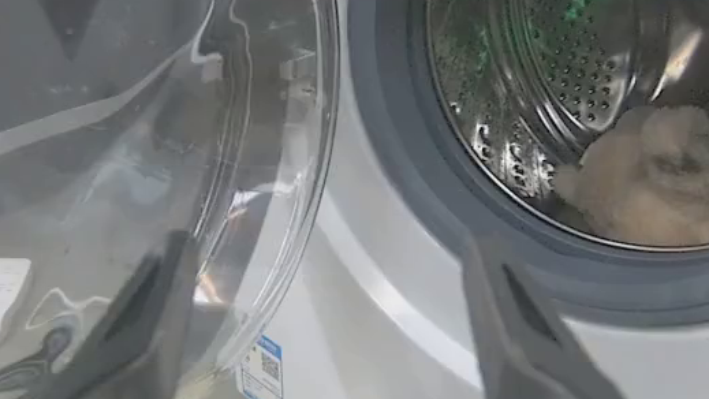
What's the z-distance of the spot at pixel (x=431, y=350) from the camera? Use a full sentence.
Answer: The distance from the camera to the spot at pixel (x=431, y=350) is 52.3 cm.
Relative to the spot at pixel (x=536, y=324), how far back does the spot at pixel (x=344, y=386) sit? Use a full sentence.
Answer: Depth-wise, the spot at pixel (x=344, y=386) exceeds the spot at pixel (x=536, y=324) by 52.3 cm.
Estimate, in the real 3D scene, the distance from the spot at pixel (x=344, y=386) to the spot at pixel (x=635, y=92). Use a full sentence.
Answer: The real-world distance between the spot at pixel (x=344, y=386) and the spot at pixel (x=635, y=92) is approximately 45.0 cm.
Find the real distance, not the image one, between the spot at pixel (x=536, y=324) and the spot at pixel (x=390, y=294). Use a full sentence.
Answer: The straight-line distance between the spot at pixel (x=536, y=324) and the spot at pixel (x=390, y=294) is 45.7 cm.
